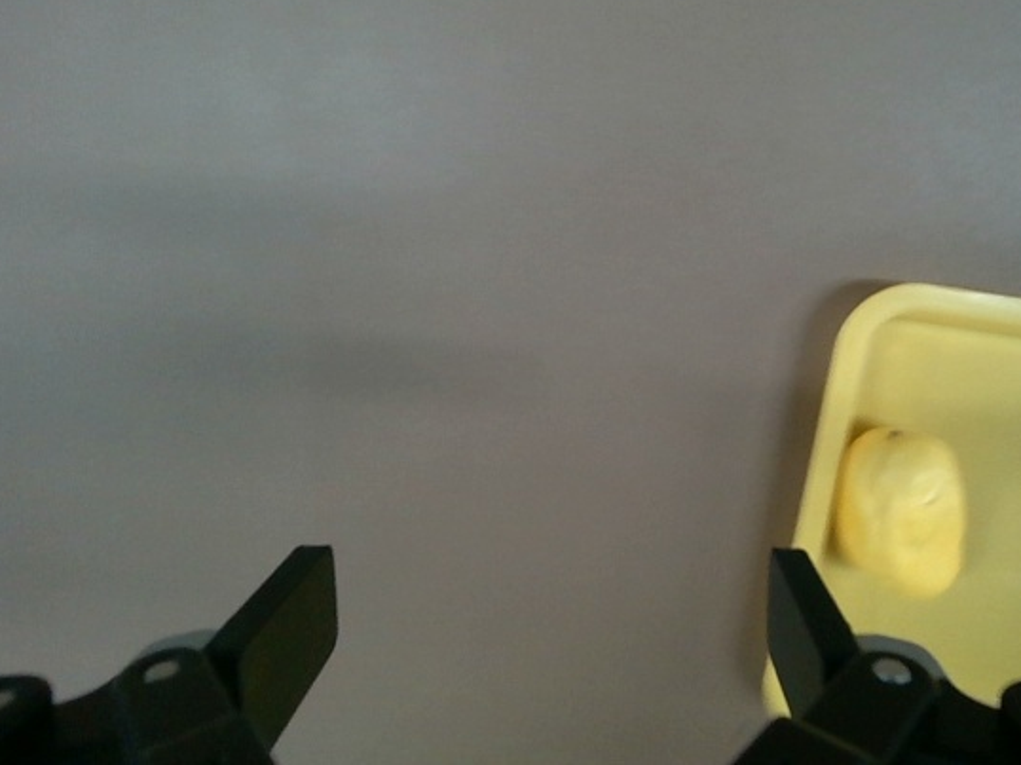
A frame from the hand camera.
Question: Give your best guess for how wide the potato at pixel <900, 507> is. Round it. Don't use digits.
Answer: six centimetres

